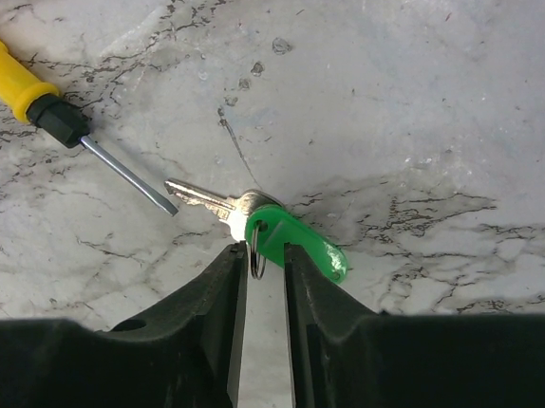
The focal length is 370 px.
Which of the spot at column 481, row 86 and the spot at column 408, row 265 is at the greater distance from the camera?

The spot at column 408, row 265

The yellow-handled screwdriver seen at column 10, row 74: more than 7.6cm from the lens or not? Yes or no?

Yes

I'd like the distance from the camera to the spot at column 186, row 203.

16.4cm

